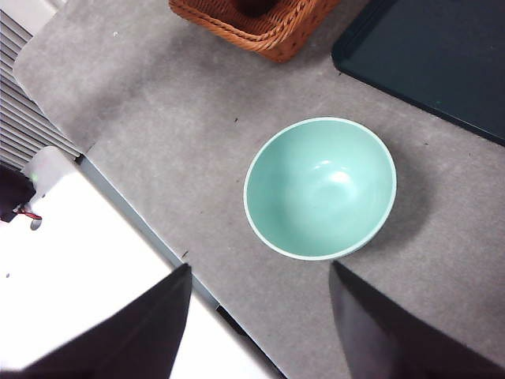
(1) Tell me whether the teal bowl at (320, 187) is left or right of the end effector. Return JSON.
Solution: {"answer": "right"}
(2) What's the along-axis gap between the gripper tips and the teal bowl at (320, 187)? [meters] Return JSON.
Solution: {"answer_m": 0.200}
